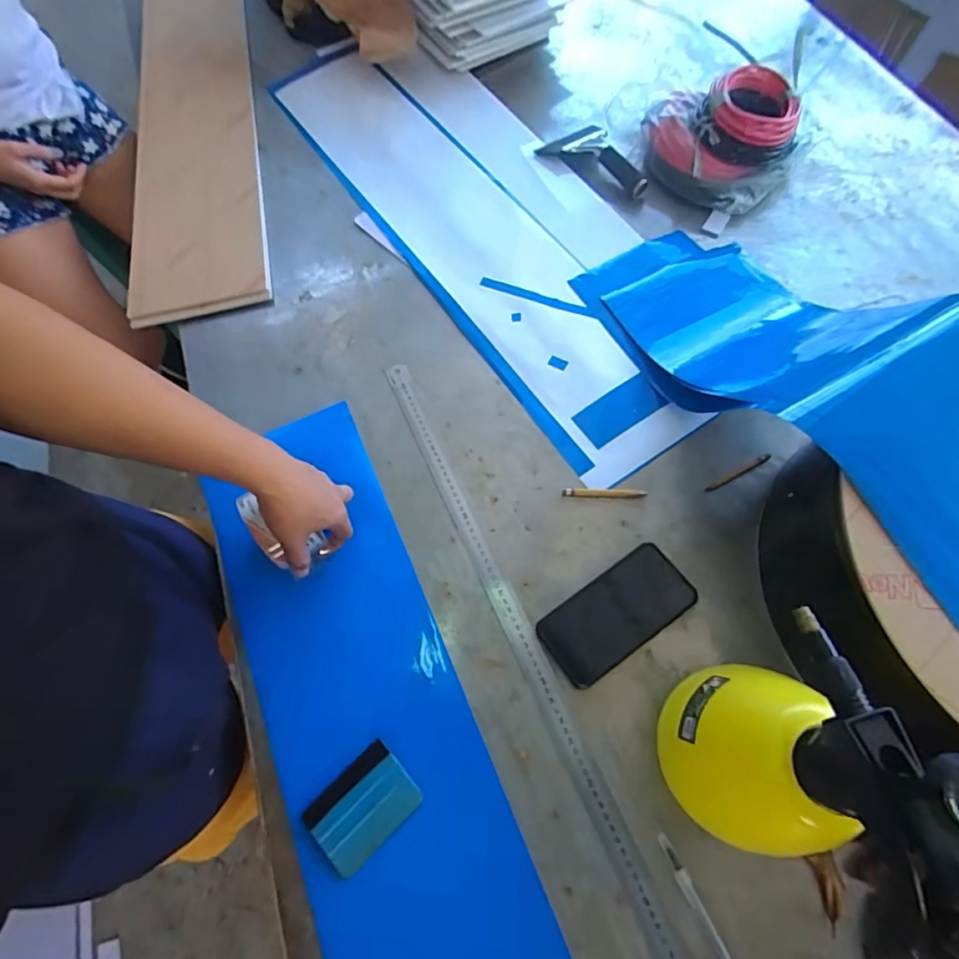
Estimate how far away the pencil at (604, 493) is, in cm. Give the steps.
Opposite edges: (561, 493), (647, 494)
True size parallel to the image plane: about 10.0 cm
Apparent size = sqrt((647 - 561)^2 + (494 - 493)^2) = 86 px
Focal length: about 530 px
Distance = focal length * true size / apparent size = 530 * 10.0 / 86 = 61.6 cm
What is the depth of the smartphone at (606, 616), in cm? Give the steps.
Opposite edges: (554, 660), (676, 567)
True size parallel to the image plane: about 16.2 cm
Apparent size = sqrt((676 - 554)^2 + (660 - 567)^2) = 153 px
Distance = focal length * true size / apparent size = 530 * 16.2 / 153 = 56.1 cm
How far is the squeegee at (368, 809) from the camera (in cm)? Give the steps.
Opposite edges: (403, 766), (319, 850)
True size parallel to the image plane: about 11.3 cm
Apparent size = sqrt((403 - 319)^2 + (850 - 766)^2) = 119 px
Distance = focal length * true size / apparent size = 530 * 11.3 / 119 = 50.3 cm
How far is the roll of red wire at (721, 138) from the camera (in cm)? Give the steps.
Opposite edges: (642, 130), (797, 130)
True size parallel to the image plane: about 23.2 cm
Apparent size = 797 - 642 = 155 px
Distance = focal length * true size / apparent size = 530 * 23.2 / 155 = 79.3 cm
